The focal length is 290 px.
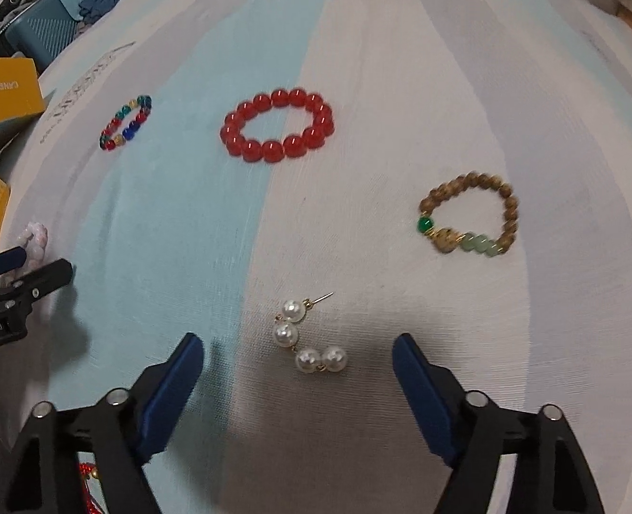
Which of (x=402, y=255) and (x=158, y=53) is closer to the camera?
(x=402, y=255)

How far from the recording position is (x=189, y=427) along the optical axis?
11.9cm

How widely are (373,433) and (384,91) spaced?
0.222 metres

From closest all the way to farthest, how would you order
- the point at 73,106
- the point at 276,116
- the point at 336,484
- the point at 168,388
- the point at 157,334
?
the point at 168,388
the point at 336,484
the point at 157,334
the point at 276,116
the point at 73,106

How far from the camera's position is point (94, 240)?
0.165 m

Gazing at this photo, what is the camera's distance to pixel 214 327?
0.137 meters

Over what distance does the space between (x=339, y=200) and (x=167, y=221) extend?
10.5cm

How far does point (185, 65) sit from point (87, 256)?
230 mm

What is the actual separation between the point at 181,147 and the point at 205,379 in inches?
6.29

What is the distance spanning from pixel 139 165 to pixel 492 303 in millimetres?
249

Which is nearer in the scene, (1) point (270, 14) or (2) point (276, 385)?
(2) point (276, 385)

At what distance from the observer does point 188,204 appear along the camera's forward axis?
16.6 centimetres

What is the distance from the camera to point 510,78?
8.03 inches

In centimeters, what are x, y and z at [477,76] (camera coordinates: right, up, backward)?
(15.2, 16.6, -20.3)

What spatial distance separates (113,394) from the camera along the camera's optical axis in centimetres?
6.4

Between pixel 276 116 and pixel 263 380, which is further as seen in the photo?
pixel 276 116

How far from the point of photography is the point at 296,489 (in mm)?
105

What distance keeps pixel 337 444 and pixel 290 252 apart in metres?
0.096

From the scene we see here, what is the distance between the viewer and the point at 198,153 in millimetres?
183

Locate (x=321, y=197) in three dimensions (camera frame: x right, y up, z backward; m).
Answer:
(0.003, 0.033, -0.159)

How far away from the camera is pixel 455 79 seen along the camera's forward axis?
200 millimetres

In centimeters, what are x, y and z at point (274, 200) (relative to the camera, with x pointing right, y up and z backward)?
(-2.3, 3.1, -16.1)

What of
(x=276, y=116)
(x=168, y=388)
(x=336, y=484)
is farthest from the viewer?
(x=276, y=116)
